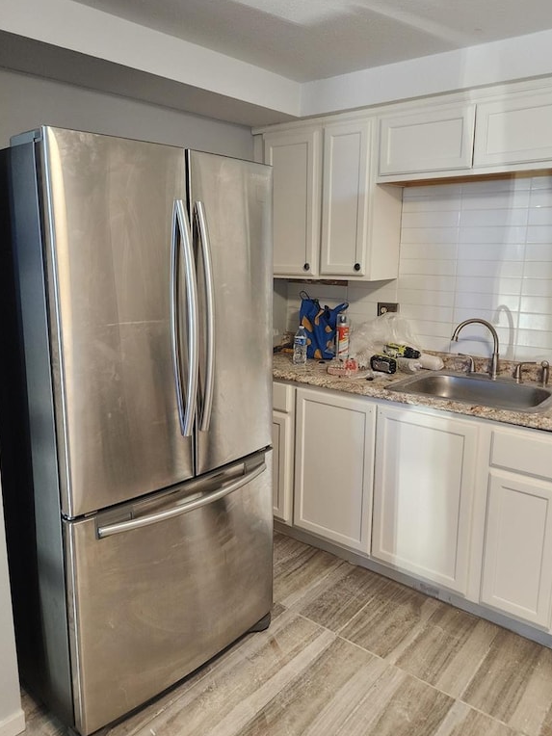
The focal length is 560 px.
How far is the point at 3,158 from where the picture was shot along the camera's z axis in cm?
151

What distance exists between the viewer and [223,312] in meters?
1.82

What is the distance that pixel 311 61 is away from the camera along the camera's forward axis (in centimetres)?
242

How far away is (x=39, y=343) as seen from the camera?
4.93 ft

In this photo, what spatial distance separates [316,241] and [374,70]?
2.71 ft

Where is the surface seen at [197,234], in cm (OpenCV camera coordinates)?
(-24, -41, 168)

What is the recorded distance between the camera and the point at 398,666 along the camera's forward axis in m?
2.05

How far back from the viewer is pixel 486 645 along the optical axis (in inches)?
85.1

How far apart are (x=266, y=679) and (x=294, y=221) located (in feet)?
6.98

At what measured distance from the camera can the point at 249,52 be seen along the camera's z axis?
7.65 ft

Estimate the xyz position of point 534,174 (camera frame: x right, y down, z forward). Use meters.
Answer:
(1.12, -0.84, 2.40)

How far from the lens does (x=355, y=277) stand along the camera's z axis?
2.79m

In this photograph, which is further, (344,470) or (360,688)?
(344,470)

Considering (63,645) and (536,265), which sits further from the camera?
(536,265)

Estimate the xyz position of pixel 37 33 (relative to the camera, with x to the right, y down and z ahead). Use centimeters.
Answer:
(-78, -109, 179)

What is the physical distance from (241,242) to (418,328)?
1389 mm

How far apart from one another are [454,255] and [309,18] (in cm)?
127

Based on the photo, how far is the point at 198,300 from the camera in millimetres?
1718

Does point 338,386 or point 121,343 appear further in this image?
point 338,386

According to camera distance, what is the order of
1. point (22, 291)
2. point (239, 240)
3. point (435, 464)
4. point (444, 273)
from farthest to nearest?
point (444, 273) > point (435, 464) > point (239, 240) > point (22, 291)

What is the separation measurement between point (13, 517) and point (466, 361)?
2.06 m

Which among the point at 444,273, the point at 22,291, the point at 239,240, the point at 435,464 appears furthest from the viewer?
the point at 444,273

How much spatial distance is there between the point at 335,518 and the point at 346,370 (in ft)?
2.30
